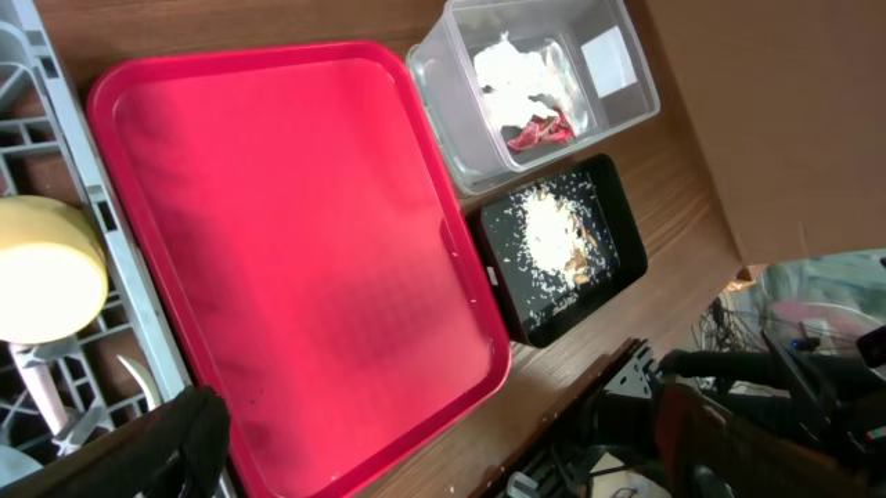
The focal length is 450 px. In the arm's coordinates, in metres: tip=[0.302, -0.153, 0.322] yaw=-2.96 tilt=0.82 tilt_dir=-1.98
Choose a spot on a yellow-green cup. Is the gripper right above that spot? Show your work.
Yellow-green cup: at (44, 270)
Where the gripper would land: (237, 354)
Error right in the image ≈ -0.111 m
Error up in the image ≈ 0.047 m
Image right, in the arm's axes = (cos(yaw), sin(yaw)) = (cos(-2.96), sin(-2.96)) = (-0.984, -0.181)
Image up, in the arm's axes = (-sin(yaw), cos(yaw)) = (0.181, -0.984)
Move = error right × image right + error up × image up = -0.111 × (-0.984, -0.181) + 0.047 × (0.181, -0.984) = (0.118, -0.026) m
New position = tip + move = (0.302, -0.153) + (0.118, -0.026) = (0.420, -0.179) m
Length of the move = √(0.118² + (-0.026)²) = 0.121 m
Lined up (within 0.02 m)? 0.121 ≥ 0.02, so no
